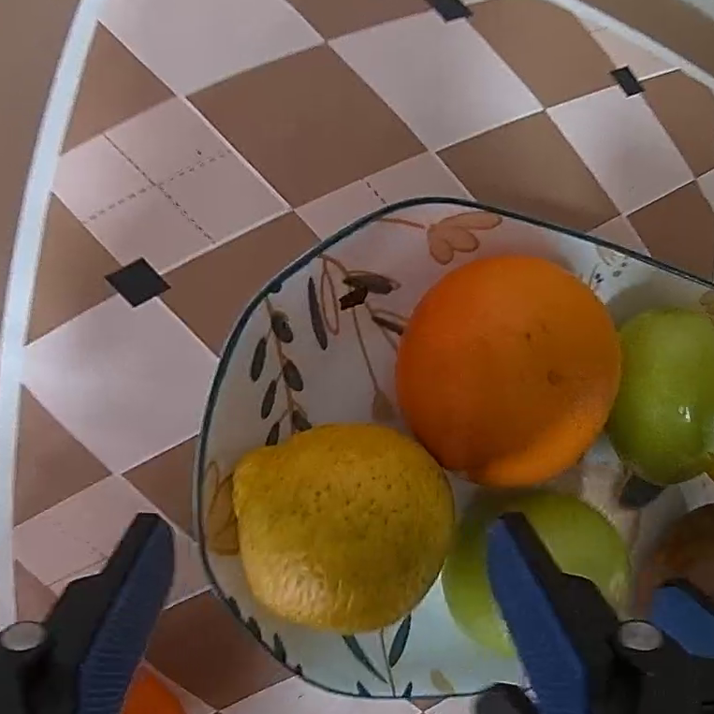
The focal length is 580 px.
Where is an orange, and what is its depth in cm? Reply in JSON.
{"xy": [507, 364], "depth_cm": 13.2}
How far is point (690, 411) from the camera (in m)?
0.149
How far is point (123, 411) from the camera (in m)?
0.169
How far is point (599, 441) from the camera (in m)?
0.197
